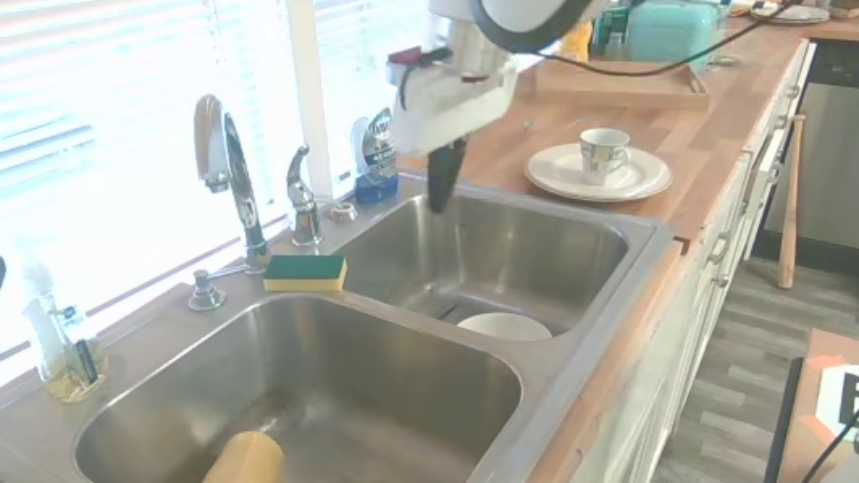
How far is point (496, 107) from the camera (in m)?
0.732
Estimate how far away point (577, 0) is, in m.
0.480
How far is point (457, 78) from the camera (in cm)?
63.4
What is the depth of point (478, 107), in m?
0.696
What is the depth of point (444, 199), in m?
0.740
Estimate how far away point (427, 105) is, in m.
0.608
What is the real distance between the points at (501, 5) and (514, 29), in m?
0.021
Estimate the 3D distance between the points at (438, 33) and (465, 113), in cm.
9.0
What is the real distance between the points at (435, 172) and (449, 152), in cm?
3.2
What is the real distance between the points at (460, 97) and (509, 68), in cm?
7.8
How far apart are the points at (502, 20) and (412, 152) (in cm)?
16.6
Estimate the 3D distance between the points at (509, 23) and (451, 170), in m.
0.234
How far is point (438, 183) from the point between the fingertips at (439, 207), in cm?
3.9
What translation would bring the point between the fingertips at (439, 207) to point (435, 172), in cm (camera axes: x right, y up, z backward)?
-0.7, 3.5, 3.9
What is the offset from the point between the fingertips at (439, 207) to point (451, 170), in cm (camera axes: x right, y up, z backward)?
1.2, 3.6, 4.1
